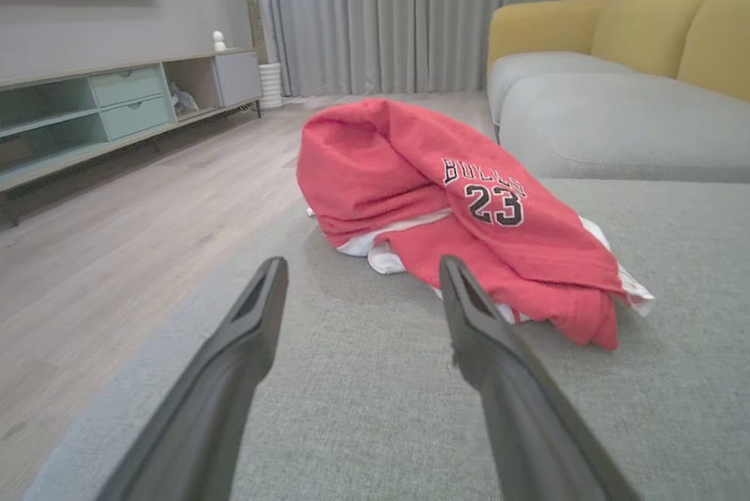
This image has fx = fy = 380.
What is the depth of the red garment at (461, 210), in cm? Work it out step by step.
Actual size ≈ 22.8 cm
Edge pixels: (301, 145), (617, 274)
Size in pixels = √((617 − 301)² + (274 − 145)²) = 341 px
Distance = focal length × actual size / size in pixels = 380 × 22.8 / 341 = 25.4 cm
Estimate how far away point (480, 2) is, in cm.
311.3
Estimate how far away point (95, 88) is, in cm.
163.3
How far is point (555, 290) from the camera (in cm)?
21.5
